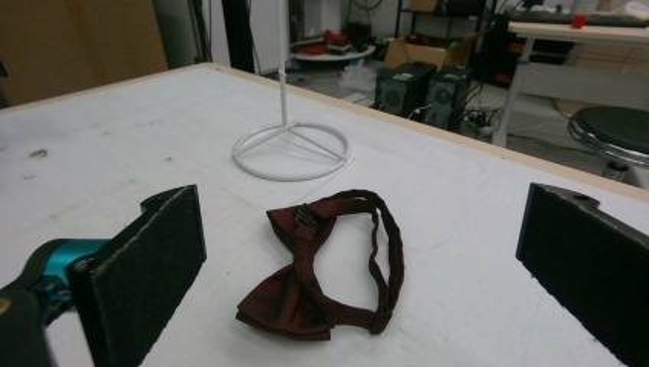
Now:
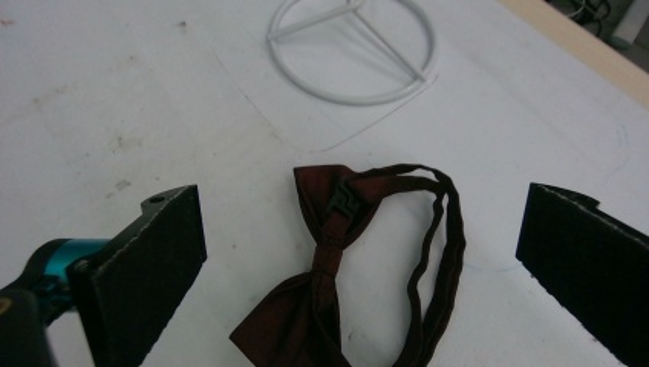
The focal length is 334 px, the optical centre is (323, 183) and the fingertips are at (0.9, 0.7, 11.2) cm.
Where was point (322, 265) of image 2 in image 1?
[300, 256]
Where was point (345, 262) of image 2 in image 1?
[317, 263]
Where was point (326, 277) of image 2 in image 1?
[305, 261]
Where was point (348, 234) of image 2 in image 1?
[315, 239]
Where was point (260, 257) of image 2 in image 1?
[250, 275]
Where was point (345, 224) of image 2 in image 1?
[311, 231]
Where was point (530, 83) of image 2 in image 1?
[415, 152]
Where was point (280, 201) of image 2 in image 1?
[260, 239]
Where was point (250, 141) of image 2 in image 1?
[230, 210]
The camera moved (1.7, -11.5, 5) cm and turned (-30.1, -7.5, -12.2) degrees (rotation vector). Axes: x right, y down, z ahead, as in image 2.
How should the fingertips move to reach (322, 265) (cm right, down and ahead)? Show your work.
In image 1: (300, 256)
Lens distortion: small
Without the rotation = (300, 256) rotated by (30.1, 7.5, 12.2) degrees = (349, 75)
Parallax in y = 75 - 265 = -190 px
Pixels from centre = 75 - 183 = -108 px
Depth = (focal length × move down - pixels from centre × move ahead) / parallax = (334 × (-11.5) - (-108) × 5) / (-190) = (-3841 - (-540)) / (-190) = -3301 / (-190) = 17.4 cm
Right of the camera = (x - centre x) × depth / focal length = (322 - 323) × 17.4 / 334 = -0.1 cm
Down from the camera = (y - centre y) × depth / focal length = (265 - 183) × 17.4 / 334 = 4.3 cm
Offset = (right, down, depth) - fingertips = (-0.1, 4.3, 17.4) - (0.9, 0.7, 11.2) = (-1.0, 3.6, 6.2) cm
Between the fingers? no
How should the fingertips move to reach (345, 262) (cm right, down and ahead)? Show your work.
In image 1: (317, 263)
Lens distortion: small
Without the rotation = (317, 263) rotated by (30.1, 7.5, 12.2) degrees = (364, 86)
Parallax in y = 86 - 262 = -176 px
Pixels from centre = 86 - 183 = -97 px
Depth = (focal length × move down - pixels from centre × move ahead) / parallax = (334 × (-11.5) - (-97) × 5) / (-176) = (-3841 - (-485)) / (-176) = -3356 / (-176) = 19.1 cm
Right of the camera = (x - centre x) × depth / focal length = (345 - 323) × 19.1 / 334 = 1.3 cm
Down from the camera = (y - centre y) × depth / focal length = (262 - 183) × 19.1 / 334 = 4.5 cm
Offset = (right, down, depth) - fingertips = (1.3, 4.5, 19.1) - (0.9, 0.7, 11.2) = (0.4, 3.8, 7.9) cm
Between the fingers? no
